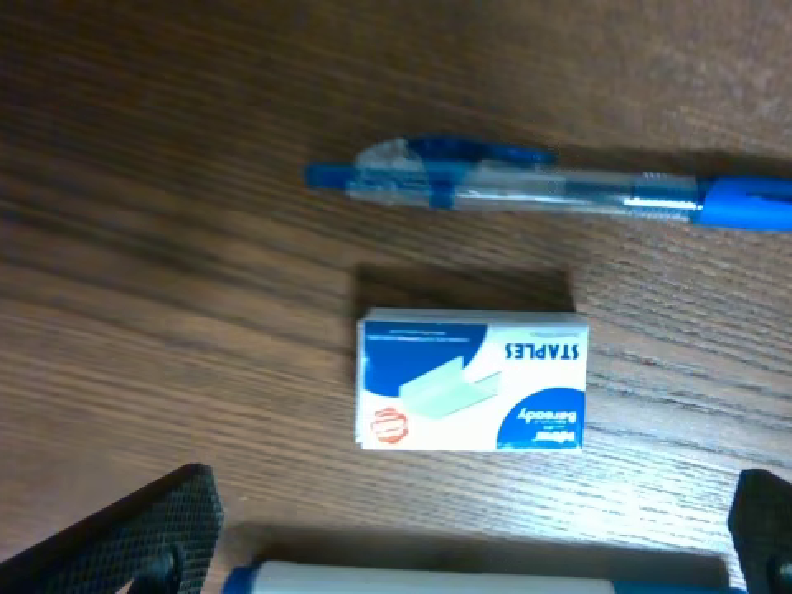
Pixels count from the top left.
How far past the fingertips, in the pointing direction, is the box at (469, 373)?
31 millimeters ahead.

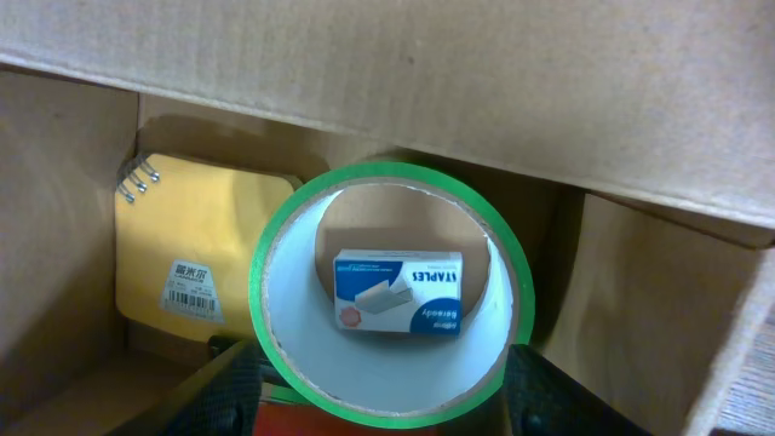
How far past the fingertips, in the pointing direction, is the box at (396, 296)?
59 millimeters ahead.

